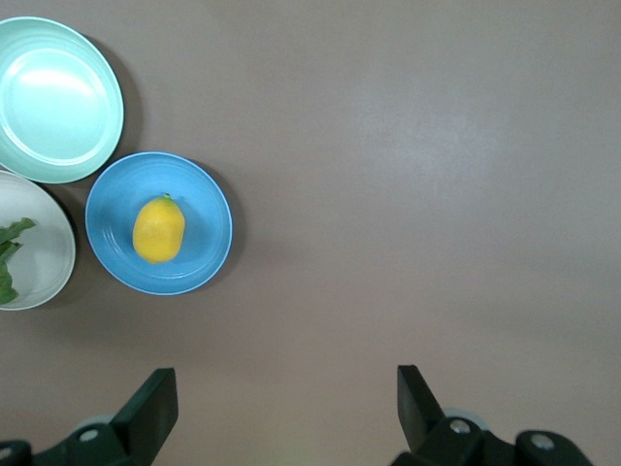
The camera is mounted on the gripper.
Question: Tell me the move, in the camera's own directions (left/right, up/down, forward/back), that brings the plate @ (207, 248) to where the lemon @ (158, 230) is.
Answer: left: 0.045 metres / up: 0.024 metres / back: 0.058 metres

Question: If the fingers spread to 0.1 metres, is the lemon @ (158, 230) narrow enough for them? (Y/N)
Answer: Y

